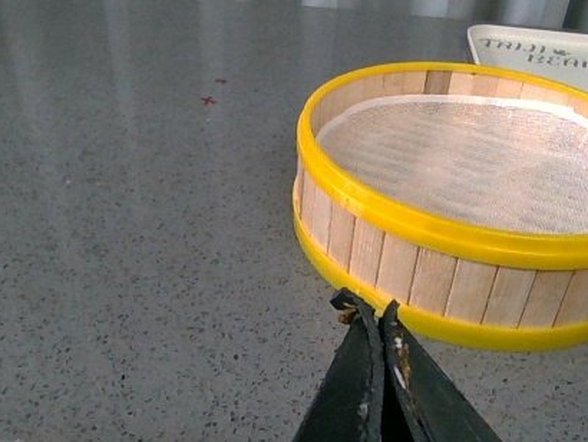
Prompt: Point x=0, y=254 is less than 30 inches from camera, true? Reply YES or NO.
Response: YES

Prompt: Depth-wise, how much farther is point x=303, y=22 than the steamer basket seen at x=488, y=200 in inches? A rough figure will do. Answer in a sentence.
Response: Depth difference is 15 inches.

Prompt: Please report the distance between the lens and point x=9, y=29. Answer in inches. A rough figure will do. Answer in a sentence.
Response: The depth is 26 inches.

Prompt: Out of point x=525, y=345 and point x=220, y=79, which is closer in? Answer in a sentence.
Response: Point x=525, y=345 is closest.

